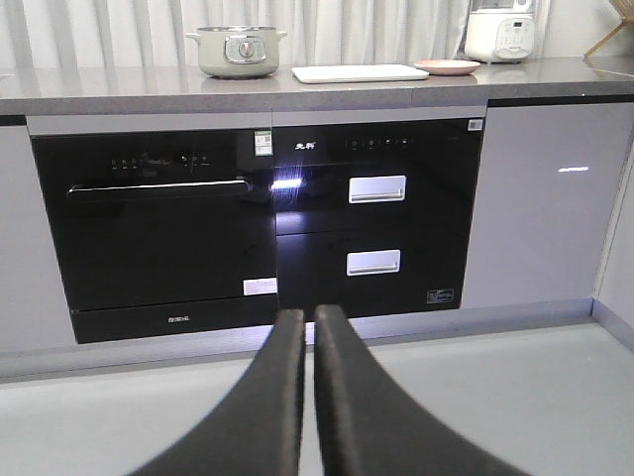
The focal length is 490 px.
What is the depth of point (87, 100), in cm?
117.1
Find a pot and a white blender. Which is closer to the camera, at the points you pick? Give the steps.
Pot: at (232, 52), depth ~ 137.5 cm
White blender: at (500, 27), depth ~ 166.4 cm
Compare the depths: 137.5 < 166.4
Closer to the camera: pot
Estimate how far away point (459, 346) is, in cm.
158.7
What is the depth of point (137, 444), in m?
1.232
